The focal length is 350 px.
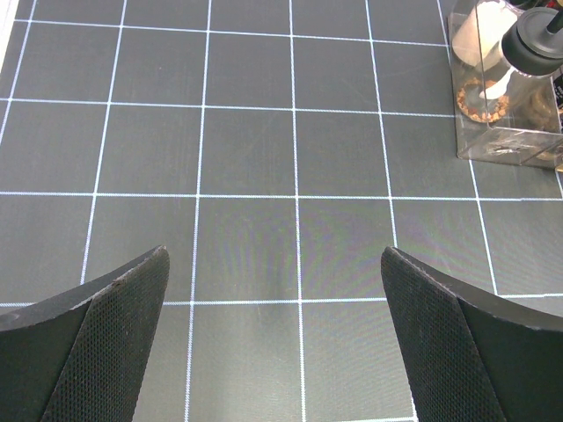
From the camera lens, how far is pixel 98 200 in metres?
0.347

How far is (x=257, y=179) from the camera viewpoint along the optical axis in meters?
0.371

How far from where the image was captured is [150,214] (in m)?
0.348

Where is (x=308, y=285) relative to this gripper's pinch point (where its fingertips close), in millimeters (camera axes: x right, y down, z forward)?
(29, 53, 193)

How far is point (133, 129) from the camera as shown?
37.4 centimetres

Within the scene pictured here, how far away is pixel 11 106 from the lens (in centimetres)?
36.8

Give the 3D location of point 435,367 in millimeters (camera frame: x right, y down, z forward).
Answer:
(44, 45, 99)

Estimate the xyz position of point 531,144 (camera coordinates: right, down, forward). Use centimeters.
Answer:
(26.6, -7.3, 36.4)

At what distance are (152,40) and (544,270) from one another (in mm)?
519

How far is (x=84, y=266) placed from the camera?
327 millimetres

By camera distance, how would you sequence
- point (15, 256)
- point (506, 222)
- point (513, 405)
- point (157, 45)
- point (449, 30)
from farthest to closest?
point (449, 30) → point (157, 45) → point (506, 222) → point (15, 256) → point (513, 405)

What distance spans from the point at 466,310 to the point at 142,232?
12.50 inches

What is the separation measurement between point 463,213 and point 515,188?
7.7 centimetres

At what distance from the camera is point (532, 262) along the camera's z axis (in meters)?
0.373

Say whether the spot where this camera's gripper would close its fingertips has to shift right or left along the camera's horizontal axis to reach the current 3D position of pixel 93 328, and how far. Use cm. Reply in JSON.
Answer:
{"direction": "left", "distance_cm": 4.6}

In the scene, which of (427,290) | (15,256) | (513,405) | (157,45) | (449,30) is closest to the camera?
(513,405)

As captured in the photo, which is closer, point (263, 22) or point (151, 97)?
point (151, 97)

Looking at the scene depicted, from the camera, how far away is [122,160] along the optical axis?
362 millimetres

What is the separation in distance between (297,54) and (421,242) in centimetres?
26.8

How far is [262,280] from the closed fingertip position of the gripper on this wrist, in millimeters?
197

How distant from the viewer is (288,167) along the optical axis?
0.378m

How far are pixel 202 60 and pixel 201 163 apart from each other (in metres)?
0.135

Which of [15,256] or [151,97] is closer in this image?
[15,256]

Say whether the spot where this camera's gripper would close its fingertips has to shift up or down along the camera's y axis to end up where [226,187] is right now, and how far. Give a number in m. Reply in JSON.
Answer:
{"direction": "up", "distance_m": 0.045}

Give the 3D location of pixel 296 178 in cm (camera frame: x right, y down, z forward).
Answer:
(1.6, -3.7, 37.5)

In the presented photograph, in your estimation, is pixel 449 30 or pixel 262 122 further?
pixel 449 30

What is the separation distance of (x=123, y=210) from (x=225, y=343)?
166 millimetres
